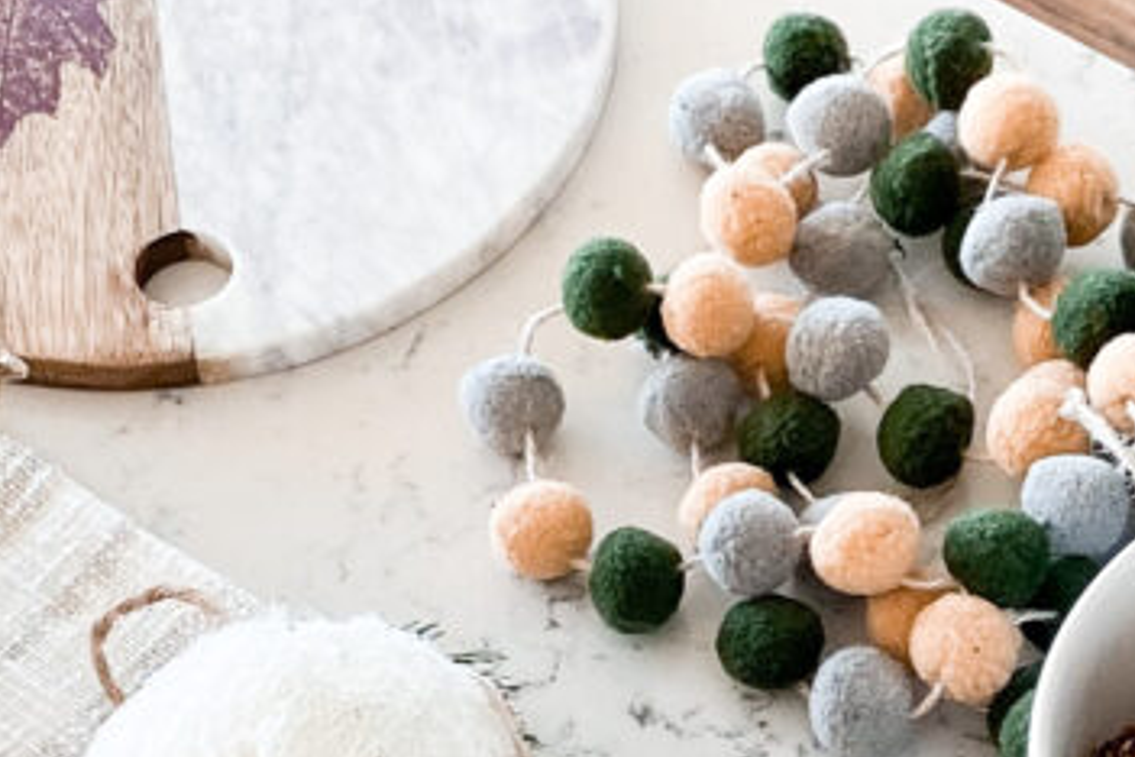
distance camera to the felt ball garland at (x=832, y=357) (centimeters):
98.2
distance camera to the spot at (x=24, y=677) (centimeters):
95.9
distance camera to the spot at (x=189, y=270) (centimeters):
104.7
